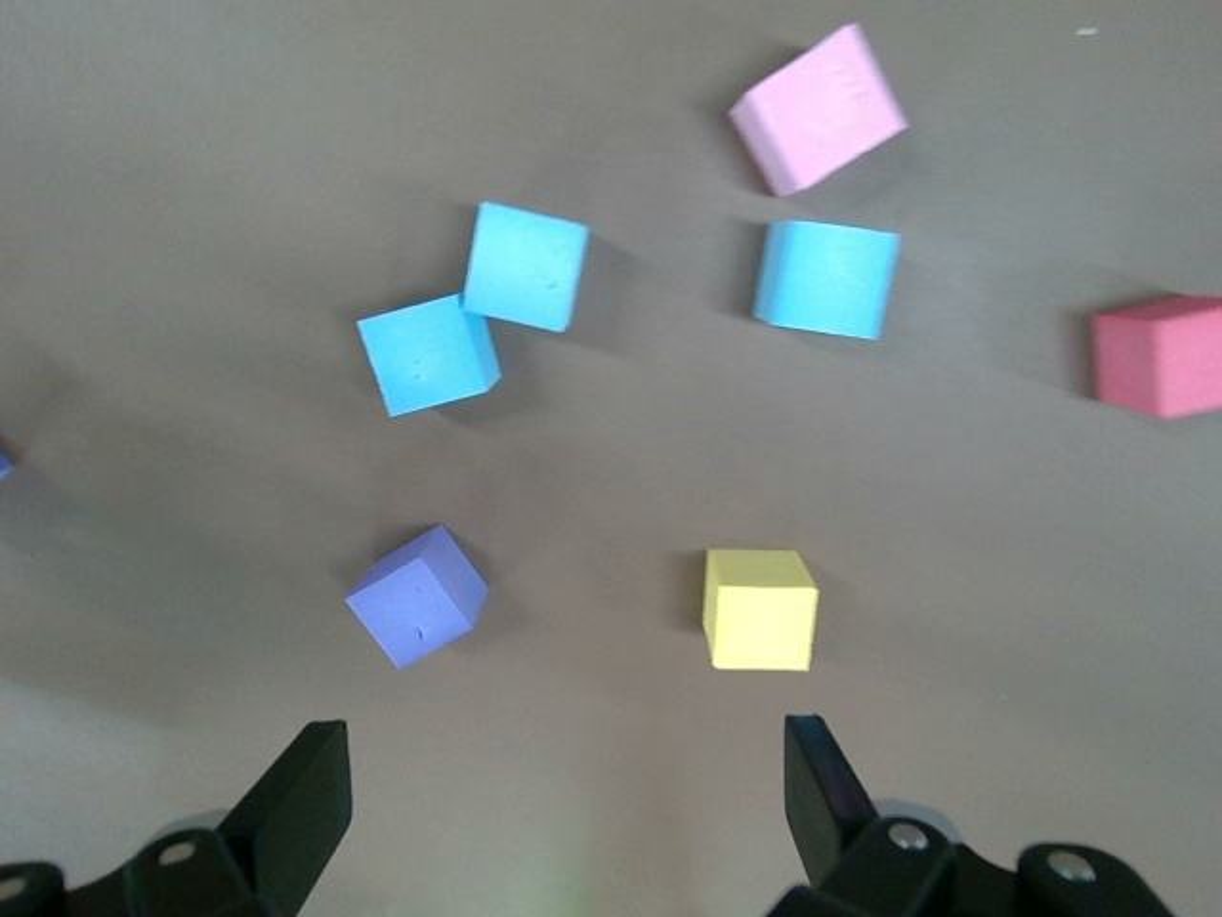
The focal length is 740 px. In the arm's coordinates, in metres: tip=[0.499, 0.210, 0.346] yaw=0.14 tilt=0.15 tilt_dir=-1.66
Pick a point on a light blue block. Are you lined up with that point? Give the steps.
Light blue block: at (430, 352)
Where the gripper would land: (610, 416)
Gap right in the image ≈ -0.102 m
Gap up in the image ≈ 0.052 m
Image right, in the arm's axes = (cos(yaw), sin(yaw)) = (cos(0.14), sin(0.14)) = (0.990, 0.140)
Image up, in the arm's axes = (-sin(yaw), cos(yaw)) = (-0.140, 0.990)
Move = gap right * image right + gap up * image up = -0.102 * (0.990, 0.140) + 0.052 * (-0.140, 0.990) = (-0.108, 0.037) m
Goal = tip + move = (0.499, 0.210) + (-0.108, 0.037) = (0.391, 0.247) m
Distance to move = sqrt((-0.108)^2 + 0.037^2) = 0.114 m
Lined up (within 0.02 m)? 0.114 >= 0.02, so no
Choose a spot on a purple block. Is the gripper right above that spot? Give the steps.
Purple block: at (825, 109)
Where the gripper would land: (610, 416)
Gap right in the image ≈ 0.120 m
Gap up in the image ≈ 0.178 m
Image right, in the arm's axes = (cos(yaw), sin(yaw)) = (cos(0.14), sin(0.14)) = (0.990, 0.140)
Image up, in the arm's axes = (-sin(yaw), cos(yaw)) = (-0.140, 0.990)
Move = gap right * image right + gap up * image up = 0.120 * (0.990, 0.140) + 0.178 * (-0.140, 0.990) = (0.094, 0.193) m
Goal = tip + move = (0.499, 0.210) + (0.094, 0.193) = (0.593, 0.403) m
Distance to move = sqrt(0.094^2 + 0.193^2) = 0.215 m
Lined up (within 0.02 m)? 0.215 >= 0.02, so no
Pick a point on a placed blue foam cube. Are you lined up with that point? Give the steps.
Placed blue foam cube: at (417, 600)
Where the gripper would land: (610, 416)
Gap right in the image ≈ -0.124 m
Gap up in the image ≈ -0.106 m
Image right, in the arm's axes = (cos(yaw), sin(yaw)) = (cos(0.14), sin(0.14)) = (0.990, 0.140)
Image up, in the arm's axes = (-sin(yaw), cos(yaw)) = (-0.140, 0.990)
Move = gap right * image right + gap up * image up = -0.124 * (0.990, 0.140) + (-0.106) * (-0.140, 0.990) = (-0.108, -0.122) m
Goal = tip + move = (0.499, 0.210) + (-0.108, -0.122) = (0.391, 0.088) m
Distance to move = sqrt((-0.108)^2 + (-0.122)^2) = 0.163 m
Lined up (within 0.02 m)? 0.163 >= 0.02, so no
